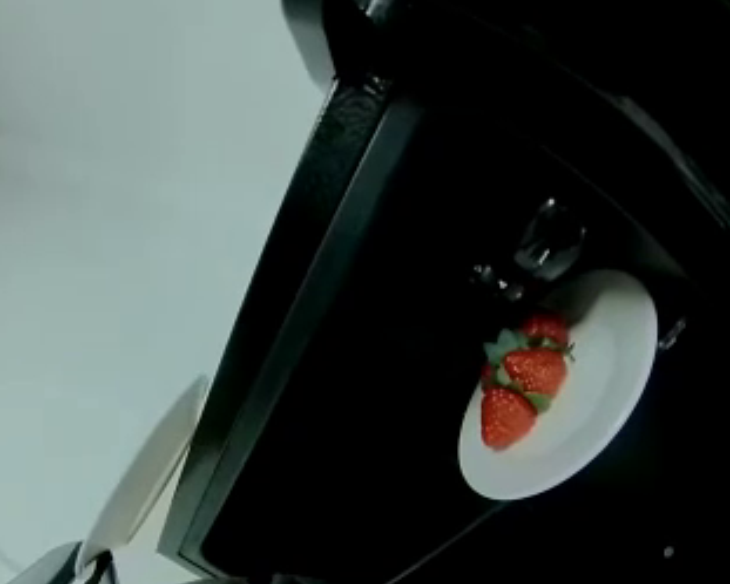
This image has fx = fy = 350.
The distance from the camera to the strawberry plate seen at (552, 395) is 19.4 centimetres.
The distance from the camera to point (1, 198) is 91.0 centimetres.
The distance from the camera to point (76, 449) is 50.8 centimetres.
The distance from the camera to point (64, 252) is 83.5 centimetres.
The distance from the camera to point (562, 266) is 17.0 centimetres.
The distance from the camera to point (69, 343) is 65.6 centimetres.
